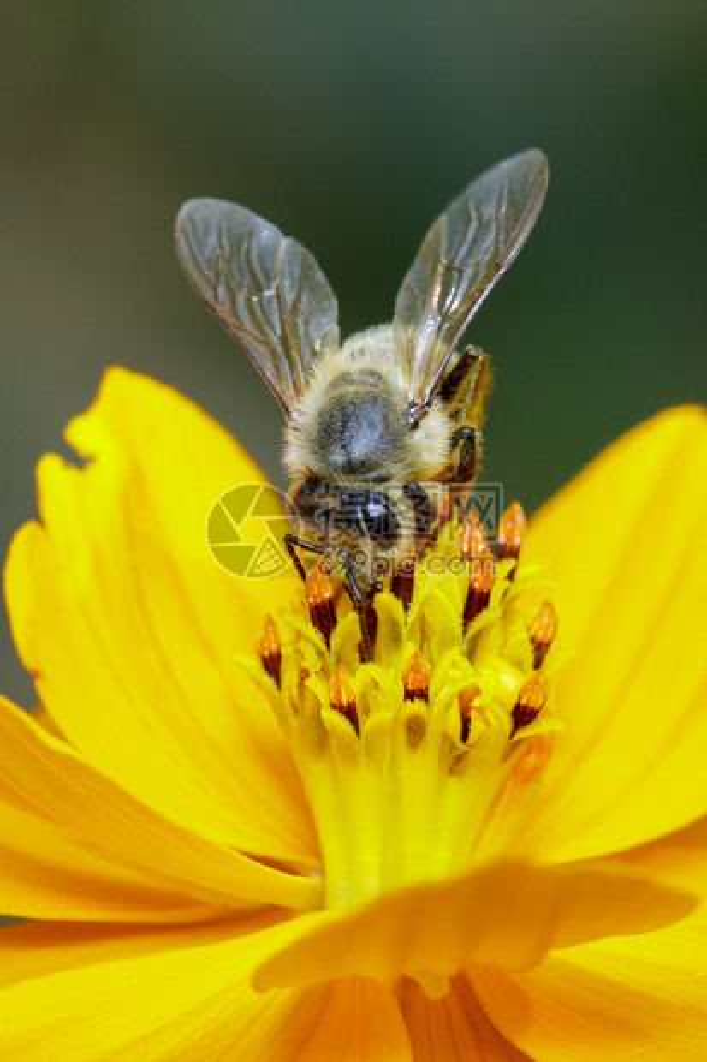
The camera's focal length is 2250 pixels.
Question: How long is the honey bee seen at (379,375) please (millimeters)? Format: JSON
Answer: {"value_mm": 13}

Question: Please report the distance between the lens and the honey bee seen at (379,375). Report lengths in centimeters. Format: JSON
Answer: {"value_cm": 6.1}

